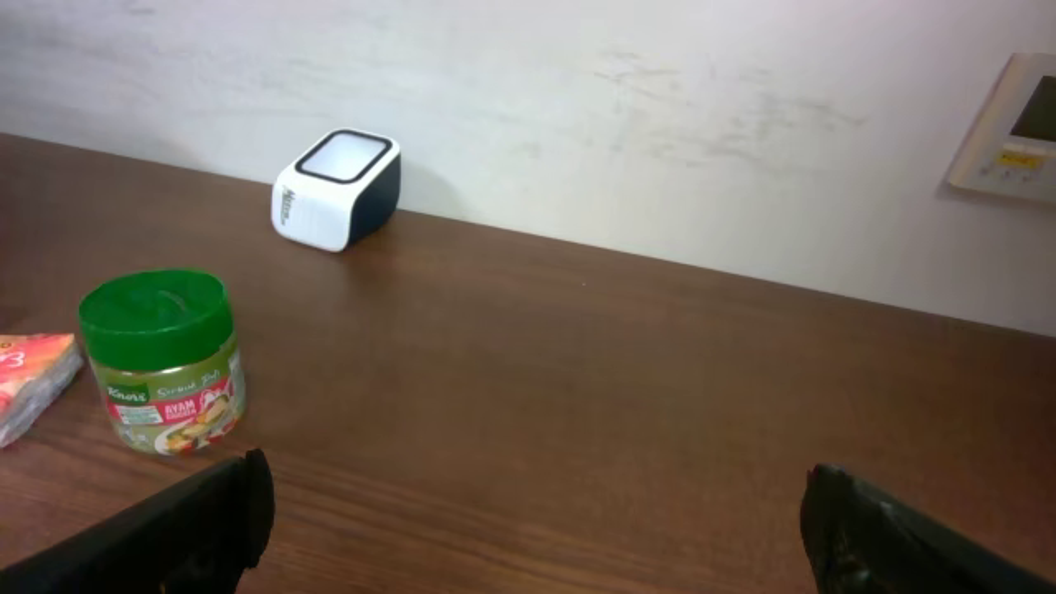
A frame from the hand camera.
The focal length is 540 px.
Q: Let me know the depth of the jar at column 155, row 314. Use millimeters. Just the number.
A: 267
